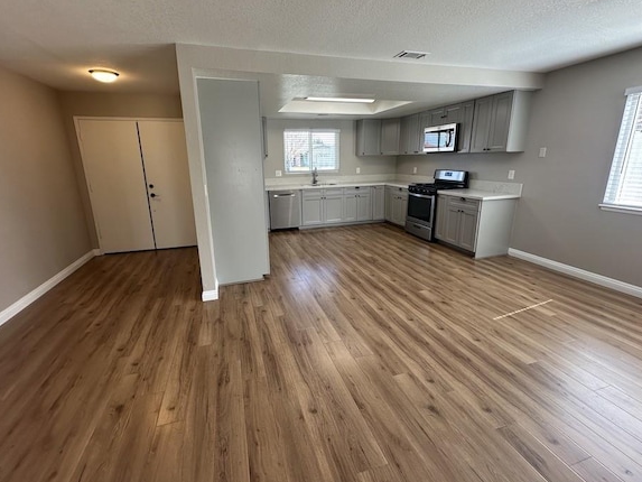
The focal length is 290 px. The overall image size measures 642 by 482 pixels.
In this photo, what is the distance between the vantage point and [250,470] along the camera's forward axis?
1441 mm

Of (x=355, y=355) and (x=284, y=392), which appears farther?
(x=355, y=355)

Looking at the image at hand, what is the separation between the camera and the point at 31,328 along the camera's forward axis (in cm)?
258

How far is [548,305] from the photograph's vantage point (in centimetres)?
305

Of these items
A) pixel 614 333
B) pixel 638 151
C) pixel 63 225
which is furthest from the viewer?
pixel 63 225

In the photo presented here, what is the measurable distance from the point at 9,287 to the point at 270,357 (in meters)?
2.83

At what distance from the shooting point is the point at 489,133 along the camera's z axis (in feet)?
14.0

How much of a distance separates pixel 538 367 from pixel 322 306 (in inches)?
70.3

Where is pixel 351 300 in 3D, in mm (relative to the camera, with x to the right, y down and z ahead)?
(311, 636, 3133)

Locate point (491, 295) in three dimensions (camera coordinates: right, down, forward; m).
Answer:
(1.86, 0.59, 3.27)

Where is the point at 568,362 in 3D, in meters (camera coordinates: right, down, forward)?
(1.82, 0.89, 2.24)

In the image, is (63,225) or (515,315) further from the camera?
(63,225)

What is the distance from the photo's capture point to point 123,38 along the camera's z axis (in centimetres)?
230

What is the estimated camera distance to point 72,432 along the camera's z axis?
63.3 inches

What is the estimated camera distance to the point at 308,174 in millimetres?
6507

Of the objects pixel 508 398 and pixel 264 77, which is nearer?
pixel 508 398

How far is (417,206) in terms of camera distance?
212 inches

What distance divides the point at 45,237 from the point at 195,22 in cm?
315

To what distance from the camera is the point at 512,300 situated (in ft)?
10.3

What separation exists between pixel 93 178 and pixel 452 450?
540 cm

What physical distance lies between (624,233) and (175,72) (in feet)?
17.7

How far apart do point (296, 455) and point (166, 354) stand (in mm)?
1346

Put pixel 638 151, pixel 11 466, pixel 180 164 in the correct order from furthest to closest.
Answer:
1. pixel 180 164
2. pixel 638 151
3. pixel 11 466
